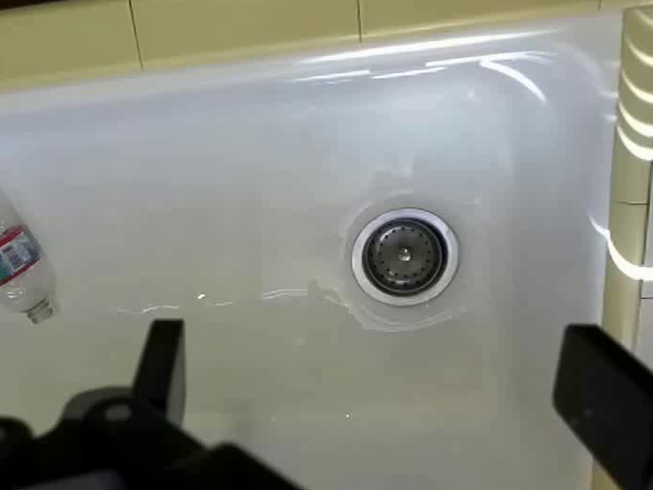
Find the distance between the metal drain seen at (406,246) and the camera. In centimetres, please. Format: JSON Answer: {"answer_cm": 71.1}
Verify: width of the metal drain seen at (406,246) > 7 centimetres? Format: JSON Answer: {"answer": true}
